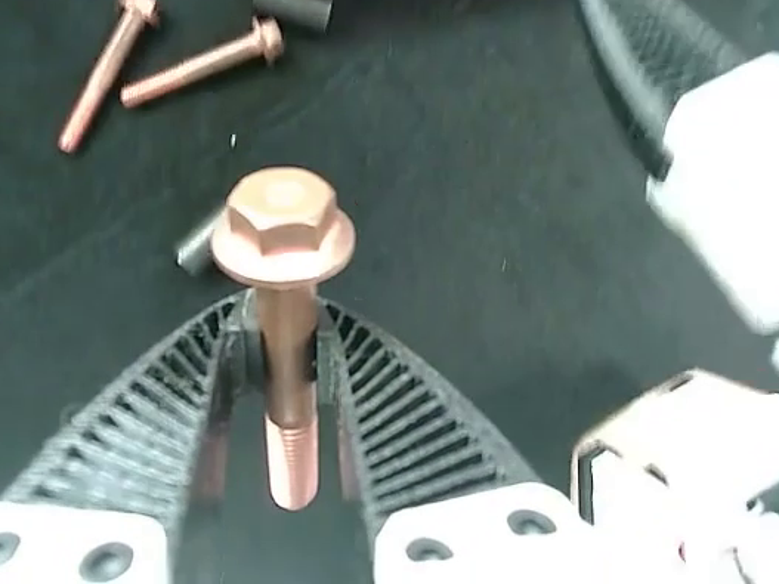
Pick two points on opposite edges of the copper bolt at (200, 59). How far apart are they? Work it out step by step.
Physical span ≈ 6.4 cm
Edge pixels: (144, 78), (281, 34)
Span in the image = √((281 - 144)² + (78 - 34)²) = 144 px
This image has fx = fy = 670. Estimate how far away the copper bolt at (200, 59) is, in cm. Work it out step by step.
Distance = focal length × physical span / span in the image = 670 × 6.4 / 144 = 29.8 cm
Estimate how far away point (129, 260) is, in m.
0.297
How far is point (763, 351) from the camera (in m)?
0.322
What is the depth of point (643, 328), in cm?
31.5
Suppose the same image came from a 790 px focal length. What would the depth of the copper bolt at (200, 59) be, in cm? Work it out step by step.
Distance = focal length × physical span / span in the image = 790 × 6.4 / 144 = 35.1 cm
